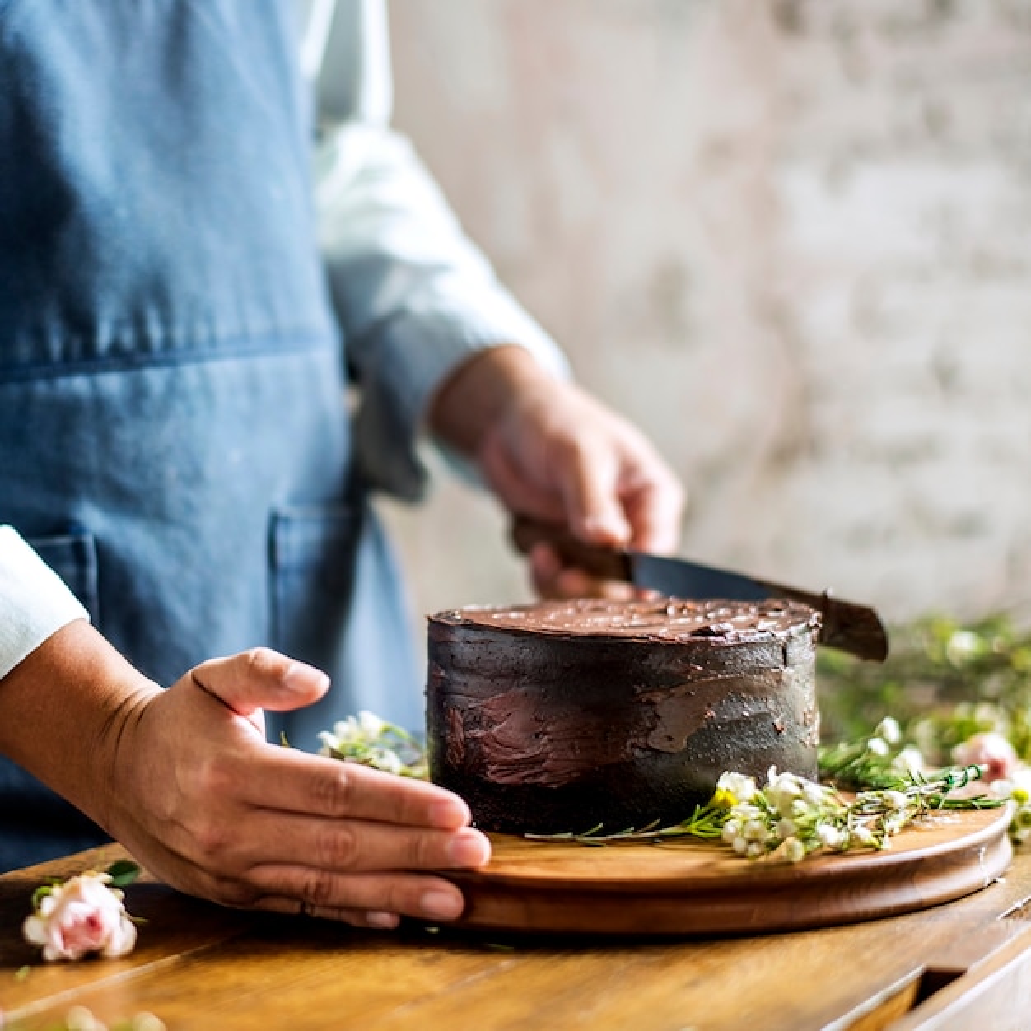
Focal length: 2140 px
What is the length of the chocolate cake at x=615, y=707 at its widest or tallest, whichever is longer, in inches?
6.8 in
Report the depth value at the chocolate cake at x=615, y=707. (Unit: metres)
0.937 m
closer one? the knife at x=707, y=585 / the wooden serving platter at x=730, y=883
the wooden serving platter
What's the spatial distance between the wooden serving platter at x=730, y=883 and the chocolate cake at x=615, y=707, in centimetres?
9.8 cm
